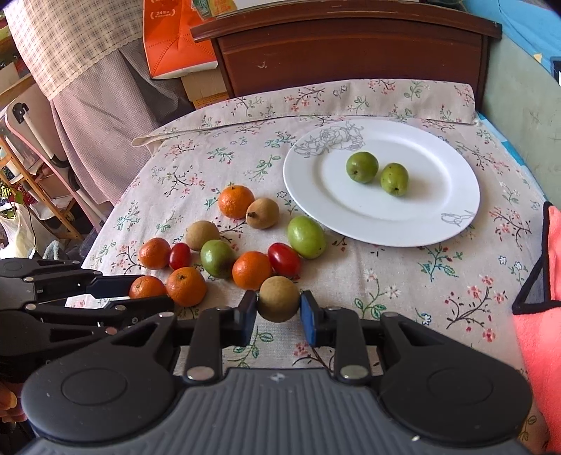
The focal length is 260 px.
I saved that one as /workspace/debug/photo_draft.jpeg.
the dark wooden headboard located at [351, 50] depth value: 12.0 inches
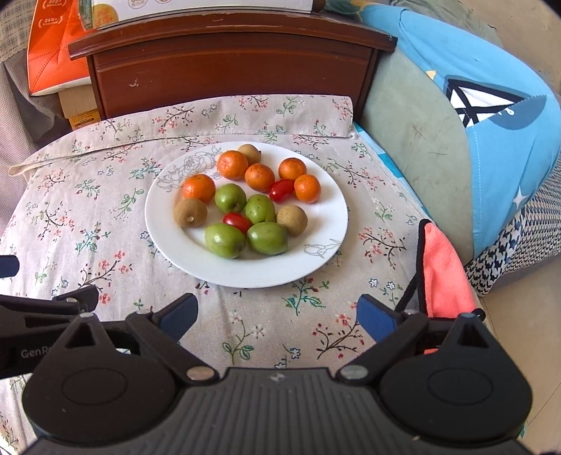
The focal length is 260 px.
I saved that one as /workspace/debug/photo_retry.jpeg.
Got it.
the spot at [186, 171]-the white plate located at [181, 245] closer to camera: the white plate located at [181, 245]
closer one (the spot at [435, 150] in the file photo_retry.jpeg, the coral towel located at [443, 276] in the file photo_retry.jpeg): the coral towel located at [443, 276] in the file photo_retry.jpeg
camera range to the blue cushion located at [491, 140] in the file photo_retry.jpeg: 7.5 inches
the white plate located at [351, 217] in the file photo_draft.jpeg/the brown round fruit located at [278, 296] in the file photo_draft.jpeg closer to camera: the brown round fruit
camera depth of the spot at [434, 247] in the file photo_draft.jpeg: 7.4 inches
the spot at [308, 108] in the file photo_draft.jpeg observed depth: 14.0 inches
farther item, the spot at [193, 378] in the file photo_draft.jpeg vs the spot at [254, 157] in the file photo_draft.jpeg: the spot at [254, 157] in the file photo_draft.jpeg
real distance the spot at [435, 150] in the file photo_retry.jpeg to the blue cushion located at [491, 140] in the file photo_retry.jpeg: 3.6 inches
